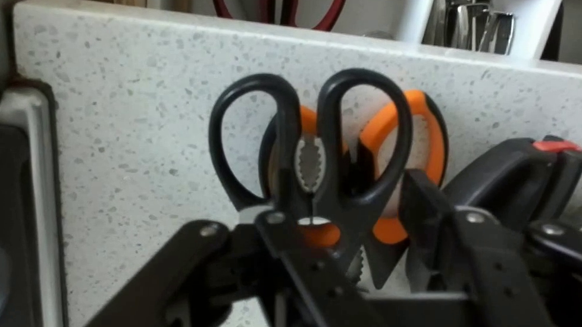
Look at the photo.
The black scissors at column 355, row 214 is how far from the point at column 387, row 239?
4.0 cm.
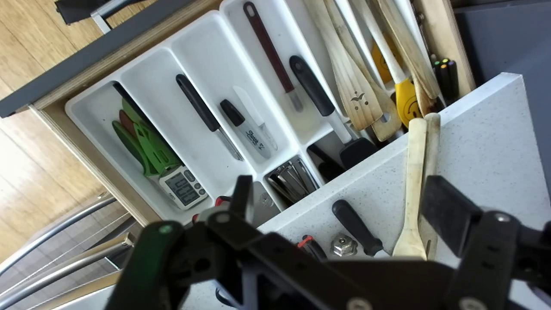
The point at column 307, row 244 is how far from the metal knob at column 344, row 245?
5.8 cm.
